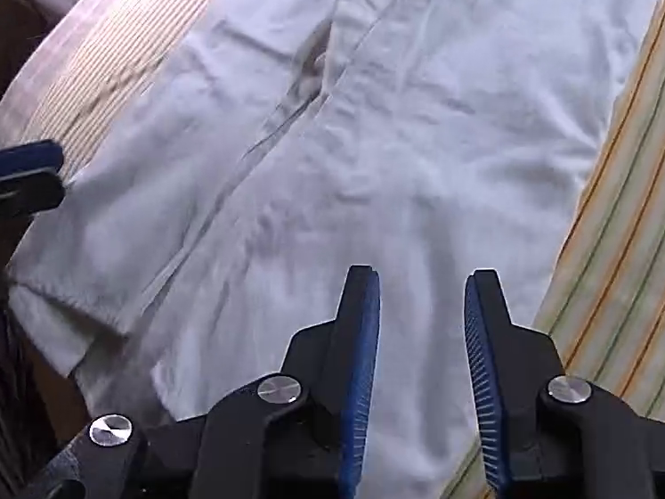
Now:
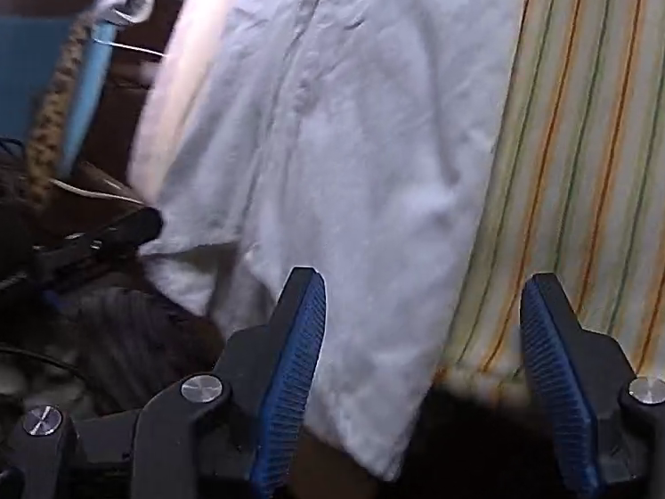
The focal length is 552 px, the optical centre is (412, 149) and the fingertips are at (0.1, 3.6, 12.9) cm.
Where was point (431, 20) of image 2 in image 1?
[451, 269]
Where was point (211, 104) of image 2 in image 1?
[133, 151]
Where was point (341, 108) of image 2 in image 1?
[310, 289]
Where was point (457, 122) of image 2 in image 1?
[457, 403]
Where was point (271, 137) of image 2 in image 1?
[205, 249]
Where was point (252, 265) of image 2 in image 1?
[158, 385]
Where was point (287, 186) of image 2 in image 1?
[218, 326]
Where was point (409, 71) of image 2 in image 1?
[410, 306]
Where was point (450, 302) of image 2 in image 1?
out of view
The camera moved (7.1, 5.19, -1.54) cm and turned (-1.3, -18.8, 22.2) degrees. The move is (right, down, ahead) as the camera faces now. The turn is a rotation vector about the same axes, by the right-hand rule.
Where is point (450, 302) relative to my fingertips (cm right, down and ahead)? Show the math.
Same point in image 1: out of view, so can't triangulate
Depth ≈ 11.8 cm
Right of the camera = (x - centre x) · depth / focal length = (450 - 412) · 11.8 / 552 = 0.8 cm
Down from the camera = (y - centre y) · depth / focal length = (302 - 149) · 11.8 / 552 = 3.3 cm
Offset = (right, down, depth) - fingertips = (0.8, 3.3, 11.8) - (0.1, 3.6, 12.9) = (0.7, -0.3, -1.1) cm
Between the fingers? yes
